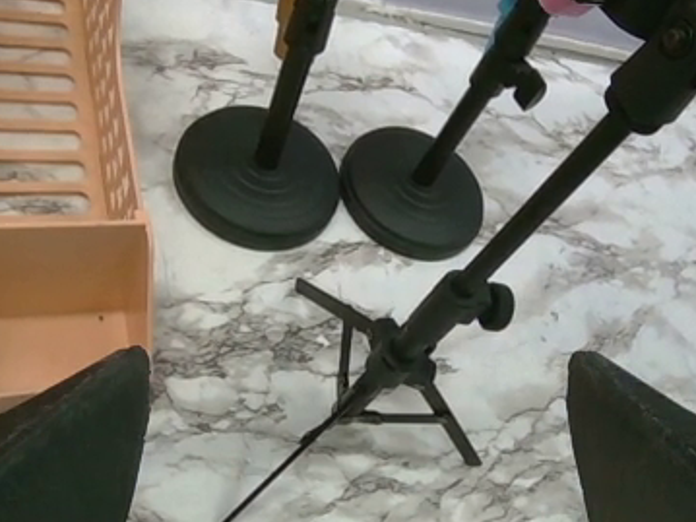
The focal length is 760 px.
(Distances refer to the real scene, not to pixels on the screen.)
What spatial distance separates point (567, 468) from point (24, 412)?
17.16 inches

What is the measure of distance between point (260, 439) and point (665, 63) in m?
0.299

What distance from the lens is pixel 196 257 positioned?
1.562 feet

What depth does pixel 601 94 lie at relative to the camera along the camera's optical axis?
730 millimetres

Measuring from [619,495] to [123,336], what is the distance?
1.169ft

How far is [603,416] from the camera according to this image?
12.2 cm

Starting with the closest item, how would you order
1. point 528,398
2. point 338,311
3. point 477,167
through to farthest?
point 338,311 < point 528,398 < point 477,167

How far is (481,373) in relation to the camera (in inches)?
19.83

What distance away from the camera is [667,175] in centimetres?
69.9

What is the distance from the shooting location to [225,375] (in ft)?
1.446

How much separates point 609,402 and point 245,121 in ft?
1.438

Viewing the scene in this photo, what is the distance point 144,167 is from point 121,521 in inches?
15.35

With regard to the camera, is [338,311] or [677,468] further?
[338,311]

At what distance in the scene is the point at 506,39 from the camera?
1.437ft

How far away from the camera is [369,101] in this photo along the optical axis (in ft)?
1.988

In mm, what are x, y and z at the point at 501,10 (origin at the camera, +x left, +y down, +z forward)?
(-92, -151, 454)

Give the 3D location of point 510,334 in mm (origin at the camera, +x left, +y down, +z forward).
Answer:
(-115, 52, 530)

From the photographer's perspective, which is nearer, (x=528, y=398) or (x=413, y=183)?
(x=528, y=398)

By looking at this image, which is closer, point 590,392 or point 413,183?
point 590,392

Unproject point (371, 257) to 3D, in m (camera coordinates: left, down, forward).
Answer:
(-0.017, -0.003, 0.523)

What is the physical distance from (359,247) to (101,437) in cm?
40.4

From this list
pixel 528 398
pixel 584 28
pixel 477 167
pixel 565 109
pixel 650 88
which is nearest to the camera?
pixel 650 88

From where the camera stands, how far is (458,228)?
54.7cm
